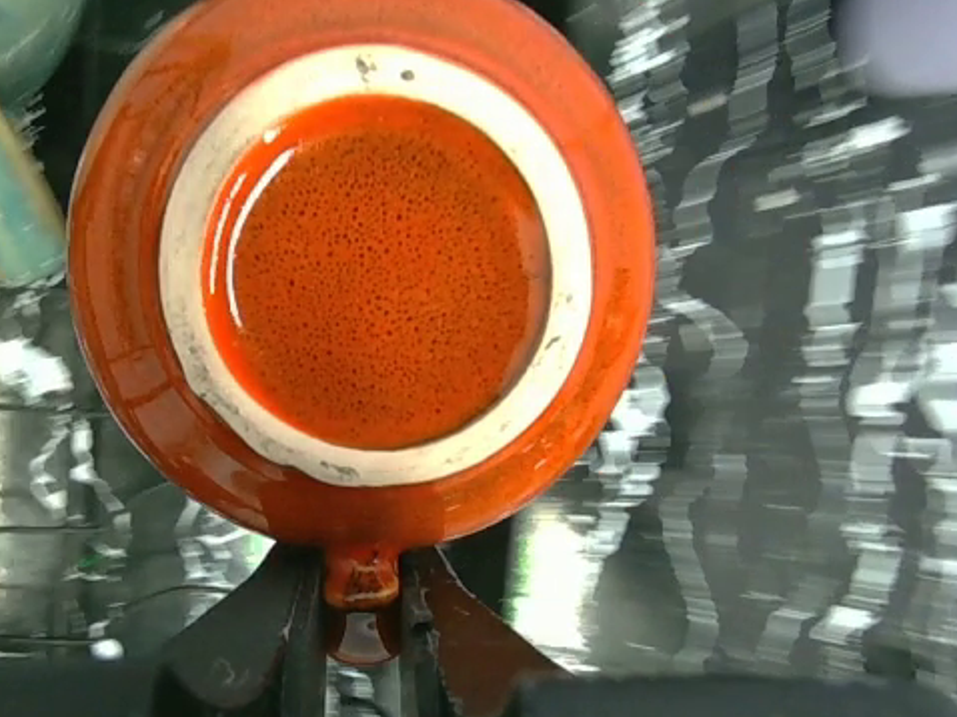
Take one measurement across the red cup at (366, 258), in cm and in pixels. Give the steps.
True size ≈ 7.2 cm
Edges: (151, 43), (571, 463)
Size in pixels = √((571 − 151)² + (463 − 43)²) = 594 px
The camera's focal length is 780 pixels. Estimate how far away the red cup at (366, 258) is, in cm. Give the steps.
Distance = focal length × true size ÷ size in pixels = 780 × 7.2 ÷ 594 = 9.5 cm
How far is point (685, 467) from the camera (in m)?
0.313
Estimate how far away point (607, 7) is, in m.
0.281
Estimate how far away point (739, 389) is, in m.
0.315
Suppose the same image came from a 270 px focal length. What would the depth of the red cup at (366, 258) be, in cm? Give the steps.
Distance = focal length × true size ÷ size in pixels = 270 × 7.2 ÷ 594 = 3.3 cm
